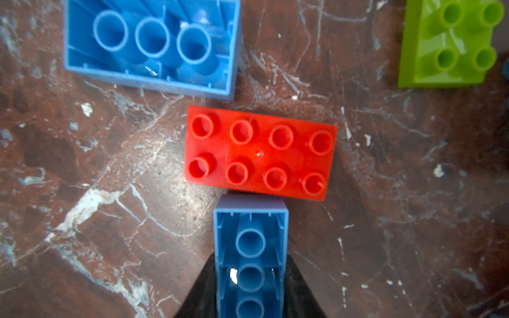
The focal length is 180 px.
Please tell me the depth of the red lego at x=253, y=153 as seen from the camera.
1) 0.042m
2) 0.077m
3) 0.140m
2)
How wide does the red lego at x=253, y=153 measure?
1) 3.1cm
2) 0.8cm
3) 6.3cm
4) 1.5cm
1)
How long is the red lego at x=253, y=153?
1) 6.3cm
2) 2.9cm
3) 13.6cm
1)
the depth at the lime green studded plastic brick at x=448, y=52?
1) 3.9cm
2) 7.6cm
2)
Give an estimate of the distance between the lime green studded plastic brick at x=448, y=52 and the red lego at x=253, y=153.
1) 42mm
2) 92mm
2)
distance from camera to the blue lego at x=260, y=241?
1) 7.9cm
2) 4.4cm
1)
